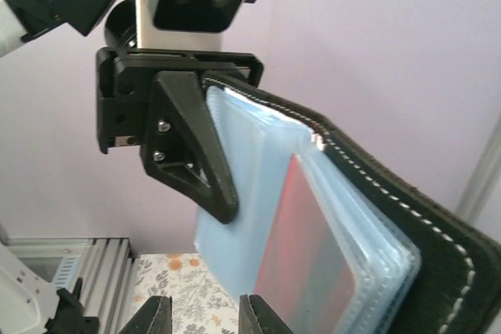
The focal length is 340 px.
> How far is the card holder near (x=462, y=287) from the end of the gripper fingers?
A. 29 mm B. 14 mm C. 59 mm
C
